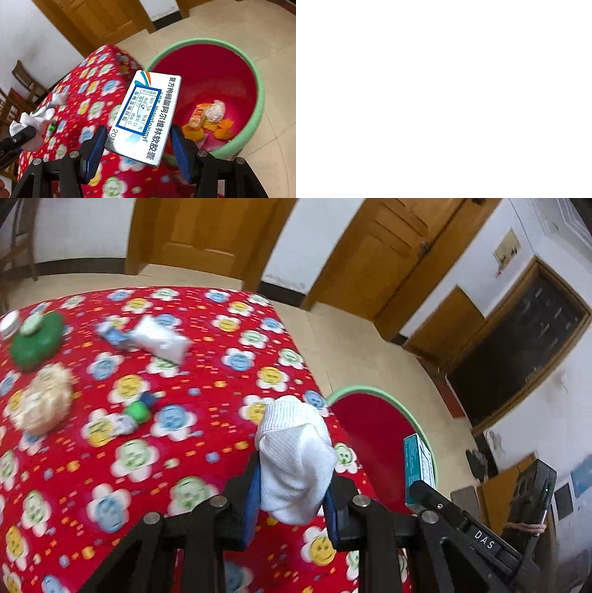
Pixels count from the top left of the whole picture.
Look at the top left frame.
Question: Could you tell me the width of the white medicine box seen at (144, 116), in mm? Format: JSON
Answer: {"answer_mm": 47}

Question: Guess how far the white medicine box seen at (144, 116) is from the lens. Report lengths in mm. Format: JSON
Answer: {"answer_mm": 112}

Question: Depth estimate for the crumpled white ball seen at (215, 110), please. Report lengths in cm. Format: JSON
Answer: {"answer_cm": 33.9}

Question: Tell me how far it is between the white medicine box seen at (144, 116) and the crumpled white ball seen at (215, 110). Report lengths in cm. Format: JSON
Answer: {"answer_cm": 31.2}

